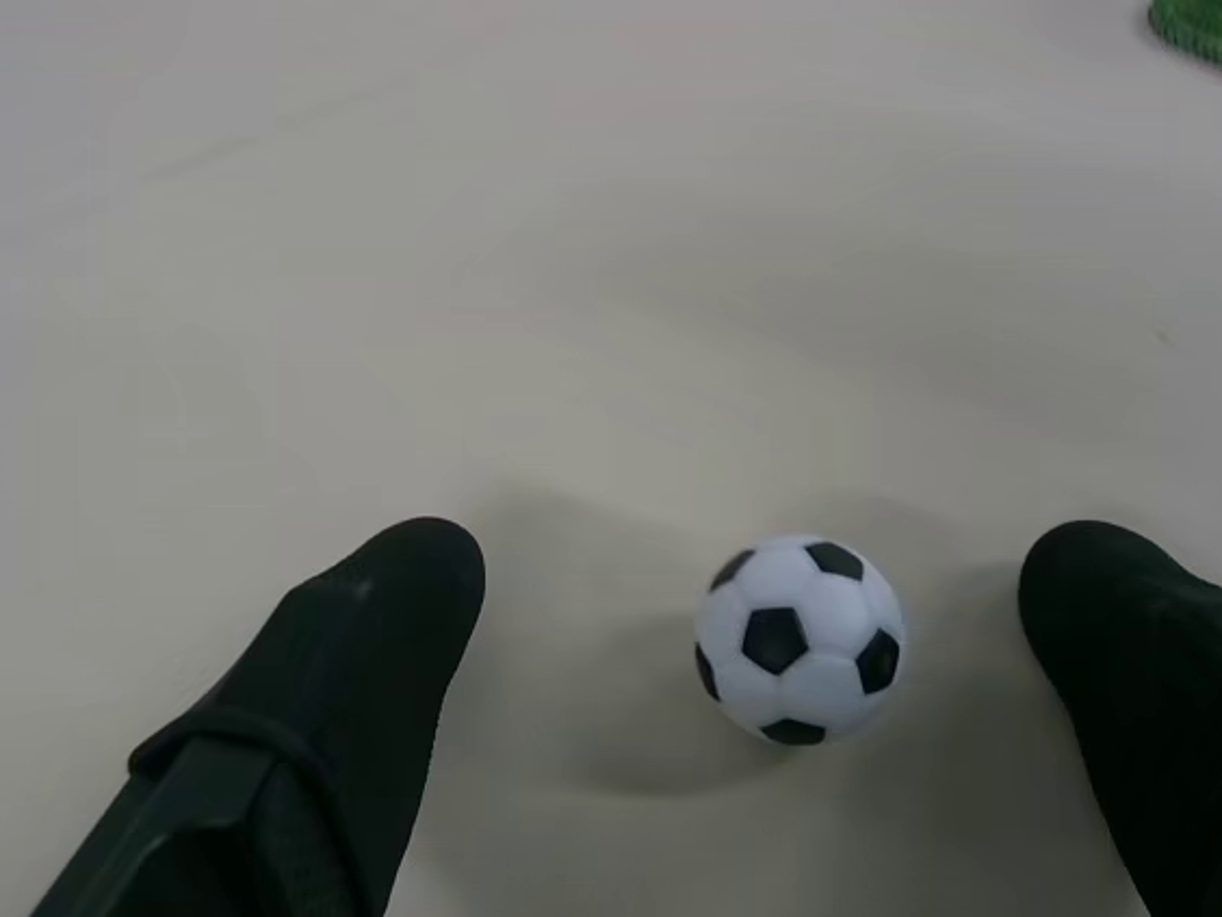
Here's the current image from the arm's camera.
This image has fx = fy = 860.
(1) Grasp planning: width of the soccer ball at pixel (802, 623)? Roughly is fine. Tell me briefly.
Solution: Probably around 0.02 meters.
